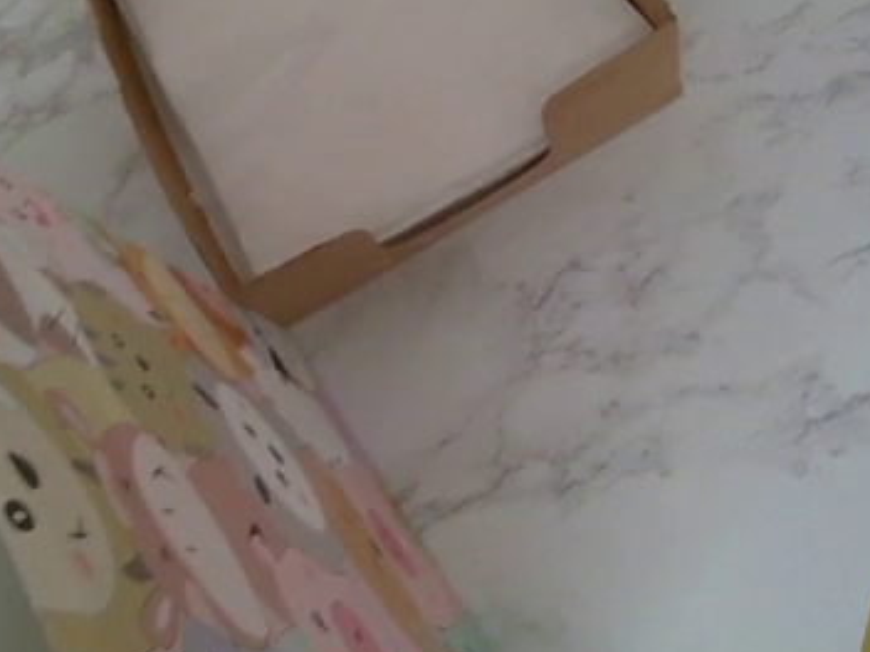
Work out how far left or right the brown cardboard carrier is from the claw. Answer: right by 3.8 inches
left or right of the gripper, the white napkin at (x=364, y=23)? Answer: left
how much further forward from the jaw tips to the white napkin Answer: around 14.3 inches
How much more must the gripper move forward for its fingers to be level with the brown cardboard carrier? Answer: around 12.3 inches
